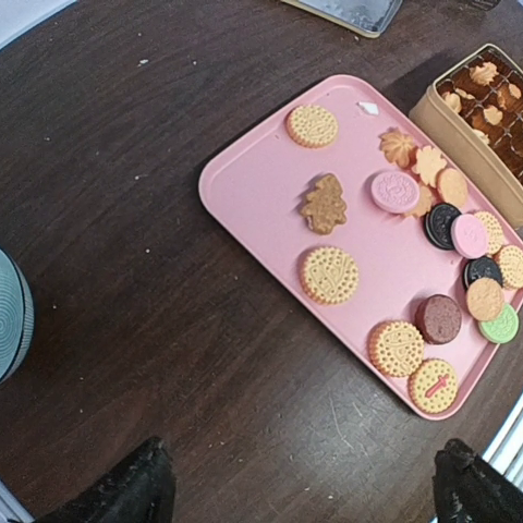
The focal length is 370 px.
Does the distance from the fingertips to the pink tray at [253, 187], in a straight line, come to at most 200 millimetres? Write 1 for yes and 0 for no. 0
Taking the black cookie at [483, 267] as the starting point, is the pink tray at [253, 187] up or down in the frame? up
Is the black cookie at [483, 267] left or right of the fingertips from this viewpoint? right
